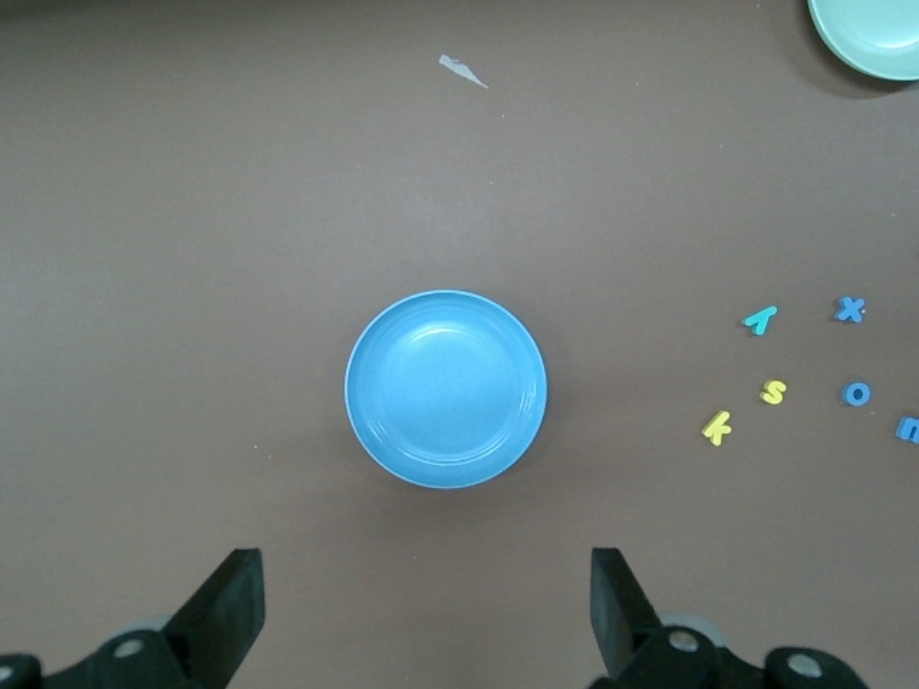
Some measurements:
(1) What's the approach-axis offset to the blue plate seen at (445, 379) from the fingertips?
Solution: 39.8 centimetres
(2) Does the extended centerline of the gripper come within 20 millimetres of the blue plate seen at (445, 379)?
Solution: yes
